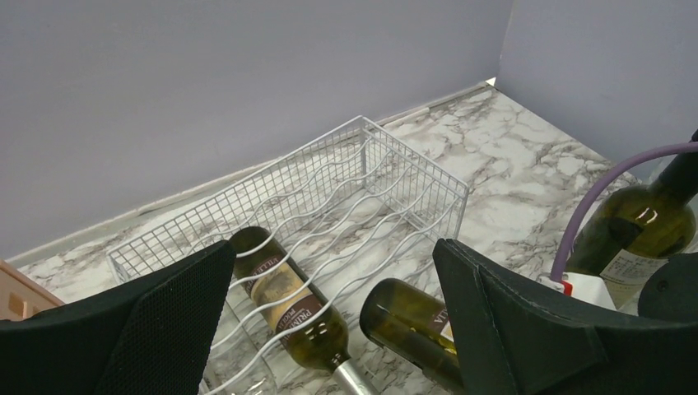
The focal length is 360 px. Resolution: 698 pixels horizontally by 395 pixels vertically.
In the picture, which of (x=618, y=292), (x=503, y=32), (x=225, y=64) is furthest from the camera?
(x=503, y=32)

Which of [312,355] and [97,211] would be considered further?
[97,211]

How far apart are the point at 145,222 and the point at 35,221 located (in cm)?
15.4

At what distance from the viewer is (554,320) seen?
68mm

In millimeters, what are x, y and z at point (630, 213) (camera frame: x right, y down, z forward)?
(253, 11, 321)

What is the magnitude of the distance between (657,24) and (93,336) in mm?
776

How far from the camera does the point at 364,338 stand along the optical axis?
1.496 ft

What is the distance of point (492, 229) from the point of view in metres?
0.561

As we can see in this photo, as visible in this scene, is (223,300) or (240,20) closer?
(223,300)

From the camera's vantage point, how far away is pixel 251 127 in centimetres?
64.3

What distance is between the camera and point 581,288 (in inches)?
10.07

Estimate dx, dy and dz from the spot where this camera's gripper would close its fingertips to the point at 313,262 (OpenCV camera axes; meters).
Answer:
(-0.052, 0.073, 0.388)

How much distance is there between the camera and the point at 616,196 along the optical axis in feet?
1.106

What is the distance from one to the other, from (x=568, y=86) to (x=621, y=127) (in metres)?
0.129

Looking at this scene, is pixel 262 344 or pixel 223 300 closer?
pixel 223 300

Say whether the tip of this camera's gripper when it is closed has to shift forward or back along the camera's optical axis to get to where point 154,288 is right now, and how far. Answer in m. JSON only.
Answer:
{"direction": "back", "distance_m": 0.059}

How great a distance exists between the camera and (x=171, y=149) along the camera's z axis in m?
0.595

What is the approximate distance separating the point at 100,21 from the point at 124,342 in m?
0.521

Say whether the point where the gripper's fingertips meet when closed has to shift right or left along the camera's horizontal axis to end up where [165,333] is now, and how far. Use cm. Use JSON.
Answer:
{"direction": "left", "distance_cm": 4.2}

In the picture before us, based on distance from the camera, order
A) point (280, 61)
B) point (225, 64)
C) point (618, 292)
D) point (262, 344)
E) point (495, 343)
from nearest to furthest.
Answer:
point (495, 343) < point (618, 292) < point (262, 344) < point (225, 64) < point (280, 61)

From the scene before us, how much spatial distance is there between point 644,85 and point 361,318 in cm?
62.1

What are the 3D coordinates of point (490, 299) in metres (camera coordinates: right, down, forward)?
(0.038, 0.027, 0.098)

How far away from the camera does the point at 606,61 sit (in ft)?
2.088

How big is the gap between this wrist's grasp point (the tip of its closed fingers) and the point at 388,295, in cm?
24.6

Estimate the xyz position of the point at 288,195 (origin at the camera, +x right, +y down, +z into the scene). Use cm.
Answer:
(-10.7, -1.1, 60.1)

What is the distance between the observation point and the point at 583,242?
1.214 ft
